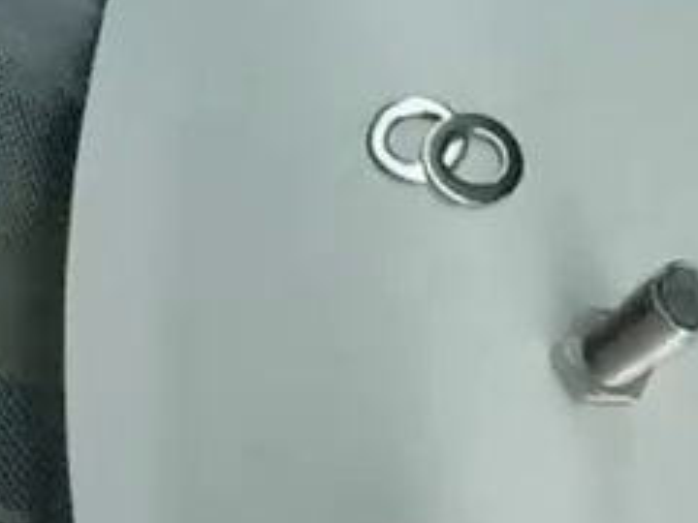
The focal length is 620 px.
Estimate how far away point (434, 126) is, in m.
0.23
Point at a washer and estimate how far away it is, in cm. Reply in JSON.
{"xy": [469, 126], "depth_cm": 22.5}
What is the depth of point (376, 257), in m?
0.21
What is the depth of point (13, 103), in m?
0.22
